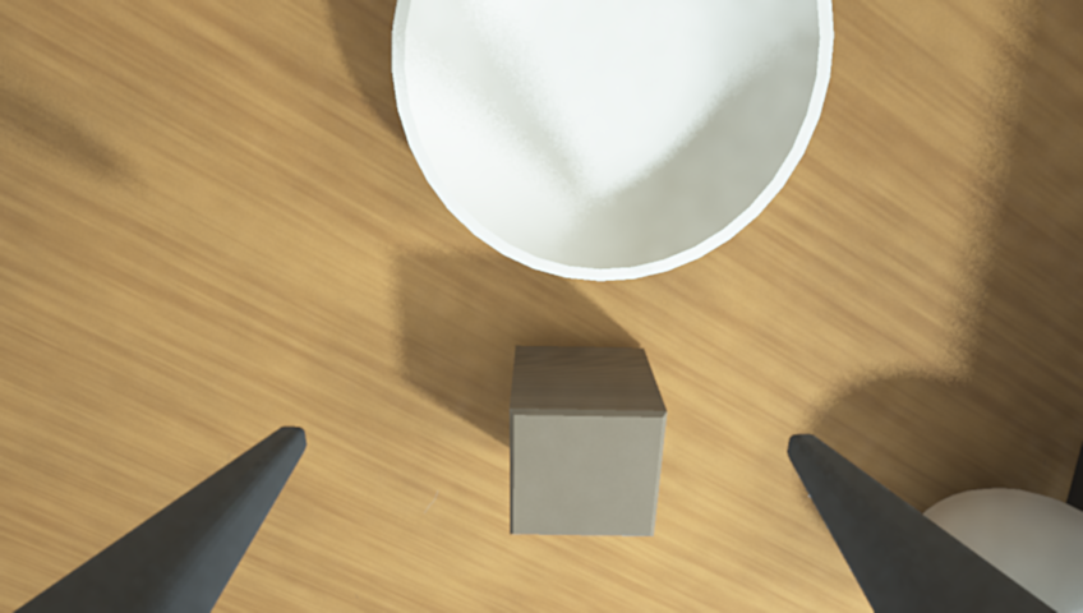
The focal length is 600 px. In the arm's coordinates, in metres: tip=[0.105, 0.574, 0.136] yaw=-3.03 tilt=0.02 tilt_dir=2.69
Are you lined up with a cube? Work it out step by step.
Cube: at (584, 442)
Spot straight below the gripper: (544, 333)
Offset right in the image ≈ 0.011 m
Offset up in the image ≈ -0.013 m
Image right, in the arm's axes = (cos(yaw), sin(yaw)) = (cos(-3.03), sin(-3.03)) = (-0.994, -0.111)
Image up, in the arm's axes = (-sin(yaw), cos(yaw)) = (0.111, -0.994)
Move = offset right × image right + offset up × image up = 0.011 × (-0.994, -0.111) + (-0.013) × (0.111, -0.994) = (-0.012, 0.012) m
New position = tip + move = (0.105, 0.574) + (-0.012, 0.012) = (0.093, 0.586) m
Distance to move = √((-0.012)² + 0.012²) = 0.017 m
Lined up (within 0.02 m)? 0.017 < 0.02, so yes
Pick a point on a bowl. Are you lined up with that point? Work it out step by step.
Bowl: at (609, 120)
Spot straight below the gripper: (544, 333)
Offset right in the image ≈ 0.018 m
Offset up in the image ≈ 0.066 m
Image right, in the arm's axes = (cos(yaw), sin(yaw)) = (cos(-3.03), sin(-3.03)) = (-0.994, -0.111)
Image up, in the arm's axes = (-sin(yaw), cos(yaw)) = (0.111, -0.994)
Move = offset right × image right + offset up × image up = 0.018 × (-0.994, -0.111) + 0.066 × (0.111, -0.994) = (-0.011, -0.068) m
New position = tip + move = (0.105, 0.574) + (-0.011, -0.068) = (0.094, 0.506) m
Distance to move = √((-0.011)² + (-0.068)²) = 0.069 m
Lined up (within 0.02 m)? 0.069 ≥ 0.02, so no
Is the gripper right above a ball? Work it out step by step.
Ball: at (1022, 539)
Spot straight below the gripper: (544, 333)
Offset right in the image ≈ 0.138 m
Offset up in the image ≈ -0.047 m
Image right, in the arm's axes = (cos(yaw), sin(yaw)) = (cos(-3.03), sin(-3.03)) = (-0.994, -0.111)
Image up, in the arm's axes = (-sin(yaw), cos(yaw)) = (0.111, -0.994)
Move = offset right × image right + offset up × image up = 0.138 × (-0.994, -0.111) + (-0.047) × (0.111, -0.994) = (-0.142, 0.031) m
New position = tip + move = (0.105, 0.574) + (-0.142, 0.031) = (-0.037, 0.605) m
Distance to move = √((-0.142)² + 0.031²) = 0.145 m
Lined up (within 0.02 m)? 0.145 ≥ 0.02, so no
